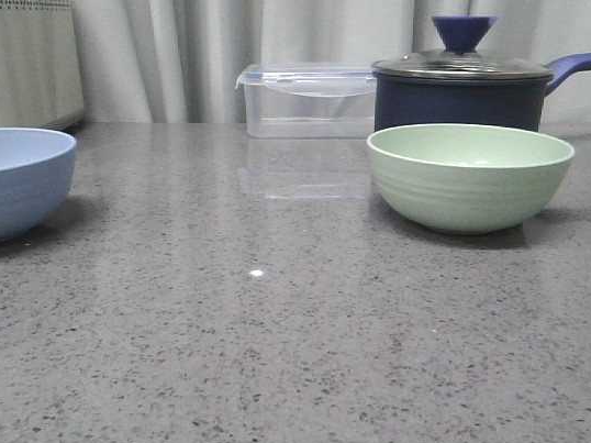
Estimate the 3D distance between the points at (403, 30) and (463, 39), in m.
0.224
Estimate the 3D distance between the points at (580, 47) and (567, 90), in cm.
5.7
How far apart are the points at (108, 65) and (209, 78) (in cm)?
13.6
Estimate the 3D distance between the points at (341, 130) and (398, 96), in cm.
28.8
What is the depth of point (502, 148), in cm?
41.7
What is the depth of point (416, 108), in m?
0.490
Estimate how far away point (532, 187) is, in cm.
32.0
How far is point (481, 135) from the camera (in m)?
0.424
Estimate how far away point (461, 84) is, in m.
0.463
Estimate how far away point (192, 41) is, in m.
0.806
